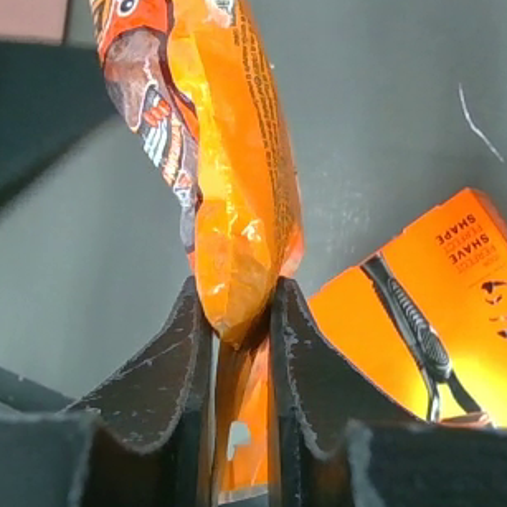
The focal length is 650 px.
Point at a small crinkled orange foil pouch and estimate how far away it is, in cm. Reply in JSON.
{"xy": [185, 63], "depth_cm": 12.6}
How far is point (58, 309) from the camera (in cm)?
45.0
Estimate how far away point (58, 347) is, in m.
0.448
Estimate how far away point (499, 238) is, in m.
0.265
